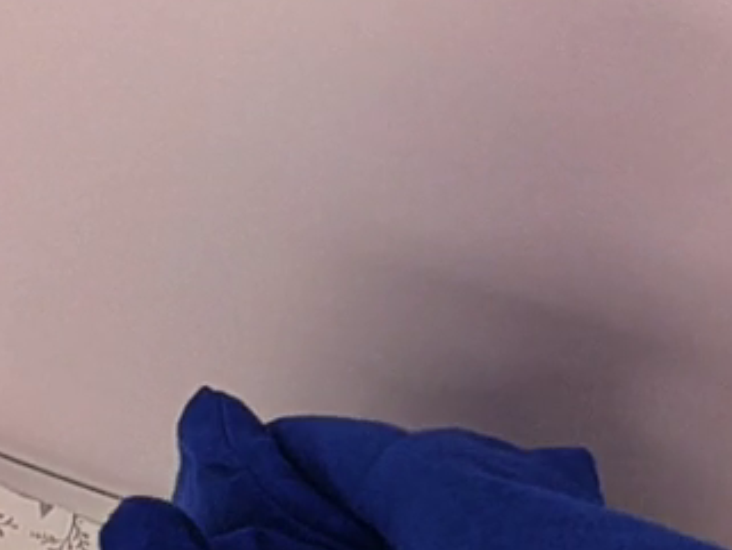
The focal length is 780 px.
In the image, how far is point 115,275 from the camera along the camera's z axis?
328mm

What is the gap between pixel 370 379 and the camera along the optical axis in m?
0.336

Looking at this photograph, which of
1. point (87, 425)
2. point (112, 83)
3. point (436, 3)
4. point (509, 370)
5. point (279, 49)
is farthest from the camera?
point (87, 425)

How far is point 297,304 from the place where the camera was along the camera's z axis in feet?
1.032

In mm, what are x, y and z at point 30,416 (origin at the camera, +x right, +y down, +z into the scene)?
(-200, 80, 427)

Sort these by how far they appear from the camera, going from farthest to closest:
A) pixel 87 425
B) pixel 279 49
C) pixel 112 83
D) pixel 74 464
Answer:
pixel 74 464, pixel 87 425, pixel 112 83, pixel 279 49

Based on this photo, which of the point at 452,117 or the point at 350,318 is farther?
the point at 350,318

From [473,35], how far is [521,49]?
15 millimetres

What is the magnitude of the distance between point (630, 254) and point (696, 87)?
6.8 cm

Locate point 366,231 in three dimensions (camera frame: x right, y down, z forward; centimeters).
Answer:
(0.0, -1.6, 28.2)

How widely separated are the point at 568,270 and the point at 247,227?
12.0 centimetres

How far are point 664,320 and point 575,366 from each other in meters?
0.043

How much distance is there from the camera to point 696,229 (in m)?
0.246

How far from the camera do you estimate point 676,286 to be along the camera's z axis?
0.264m

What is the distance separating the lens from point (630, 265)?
263mm

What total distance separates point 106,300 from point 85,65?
0.119m

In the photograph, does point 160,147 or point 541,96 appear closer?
point 541,96

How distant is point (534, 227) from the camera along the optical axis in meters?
0.262

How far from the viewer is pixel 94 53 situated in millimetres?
256

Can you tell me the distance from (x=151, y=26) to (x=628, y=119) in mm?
156

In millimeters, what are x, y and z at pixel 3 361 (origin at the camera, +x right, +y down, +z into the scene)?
(-201, 44, 397)

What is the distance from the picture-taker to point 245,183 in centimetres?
27.9

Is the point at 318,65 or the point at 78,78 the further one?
the point at 78,78
